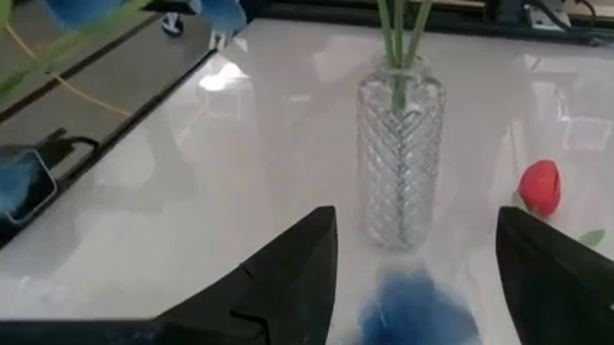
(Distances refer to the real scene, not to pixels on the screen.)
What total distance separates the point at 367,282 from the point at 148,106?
321 mm

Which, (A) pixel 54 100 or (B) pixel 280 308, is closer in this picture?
(B) pixel 280 308

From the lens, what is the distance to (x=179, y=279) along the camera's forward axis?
325 millimetres

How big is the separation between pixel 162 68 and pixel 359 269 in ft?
1.281

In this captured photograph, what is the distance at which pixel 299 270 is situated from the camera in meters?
0.073

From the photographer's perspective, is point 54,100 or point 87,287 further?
point 54,100

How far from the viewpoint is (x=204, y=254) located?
0.341m

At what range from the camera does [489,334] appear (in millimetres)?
268

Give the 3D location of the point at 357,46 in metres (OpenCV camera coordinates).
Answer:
(0.067, -0.165, 0.602)

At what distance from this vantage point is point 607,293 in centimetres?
6.1

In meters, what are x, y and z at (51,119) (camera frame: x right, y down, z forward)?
(-0.258, -0.056, 0.514)

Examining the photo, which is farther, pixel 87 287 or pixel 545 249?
pixel 87 287

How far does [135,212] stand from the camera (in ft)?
1.256

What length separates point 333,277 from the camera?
97 mm

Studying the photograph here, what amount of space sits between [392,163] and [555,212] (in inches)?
6.05

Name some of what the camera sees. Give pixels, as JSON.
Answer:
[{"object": "blue blossom", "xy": [403, 312]}, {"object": "clear cut-glass vase", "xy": [399, 169]}]

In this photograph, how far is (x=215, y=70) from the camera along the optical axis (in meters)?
0.573
